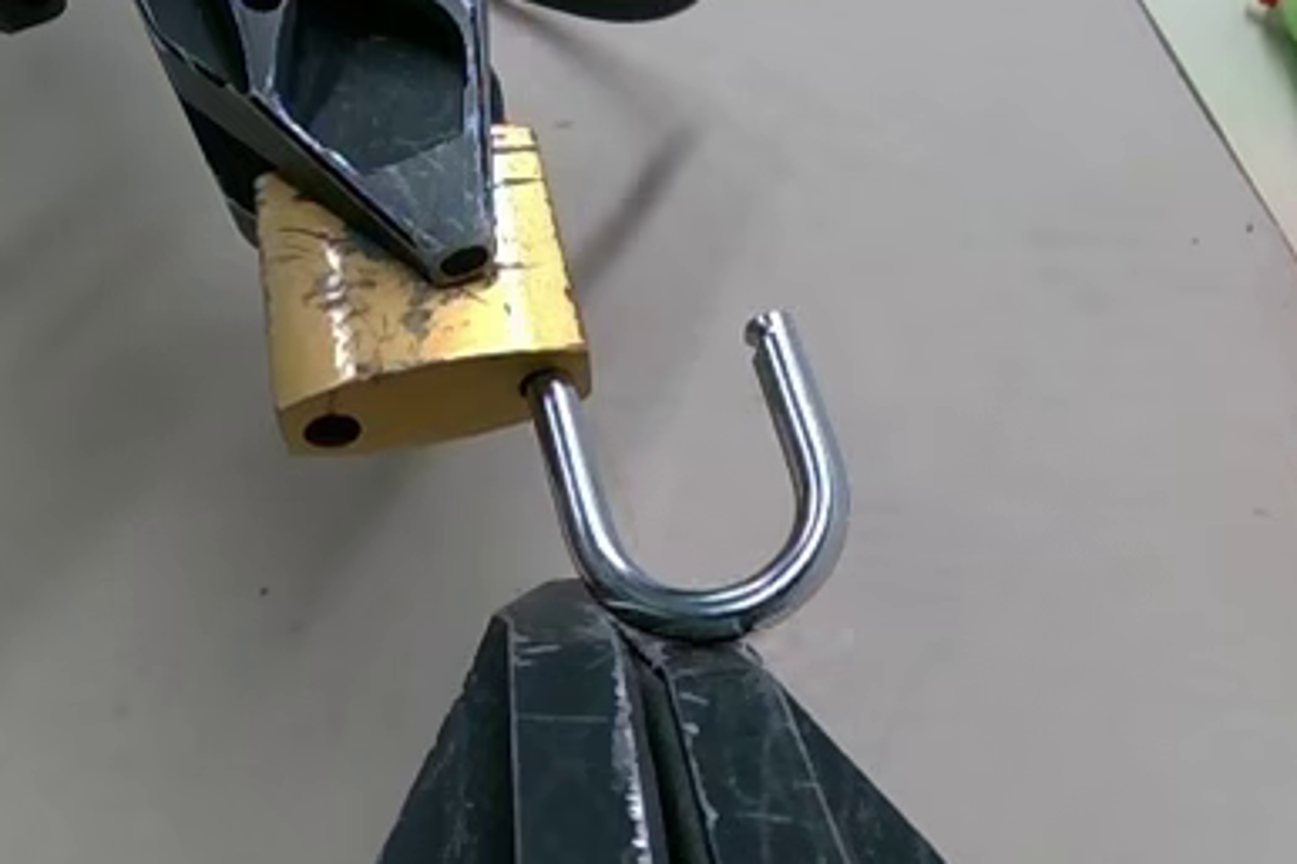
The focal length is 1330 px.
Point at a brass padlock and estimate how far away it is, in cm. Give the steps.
Position in the image: (384, 354)
Edges: (269, 327), (561, 263)
Apparent span = sqrt((561 - 269)**2 + (327 - 263)**2) = 299 px
True span ~ 2.4 cm
Distance = focal length * true span / apparent span = 1330 * 2.4 / 299 = 10.7 cm
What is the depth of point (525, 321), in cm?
10.6
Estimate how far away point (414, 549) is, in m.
0.200
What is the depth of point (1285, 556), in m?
0.245
